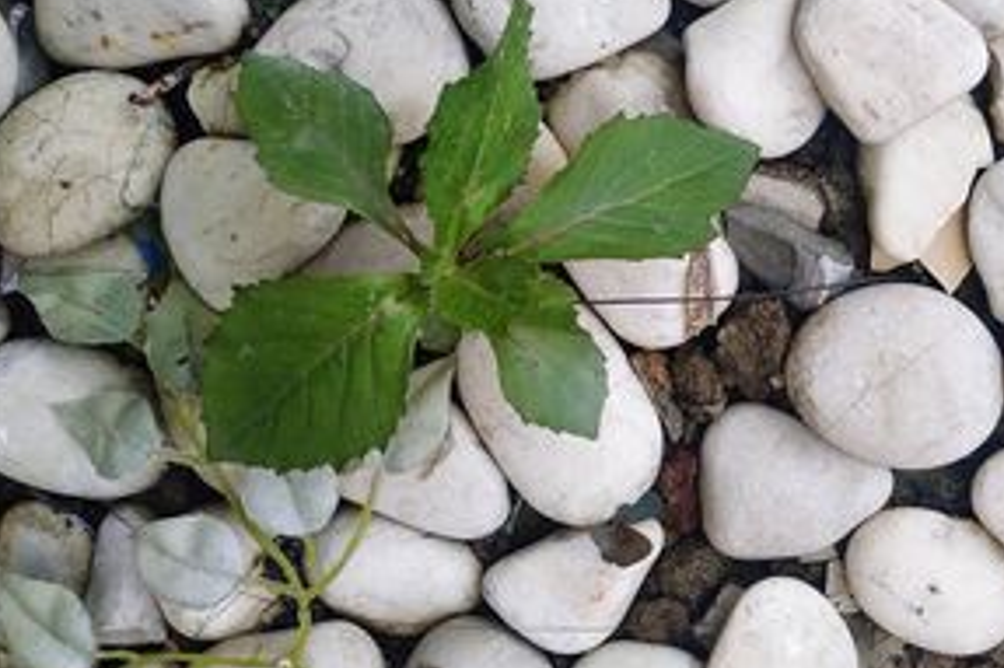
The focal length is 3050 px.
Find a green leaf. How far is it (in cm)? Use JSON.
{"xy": [634, 194], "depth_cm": 65.9}
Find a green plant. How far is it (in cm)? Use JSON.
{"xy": [470, 257], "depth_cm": 67.5}
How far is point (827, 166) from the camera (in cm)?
72.6
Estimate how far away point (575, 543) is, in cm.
71.3
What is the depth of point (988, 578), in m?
0.729
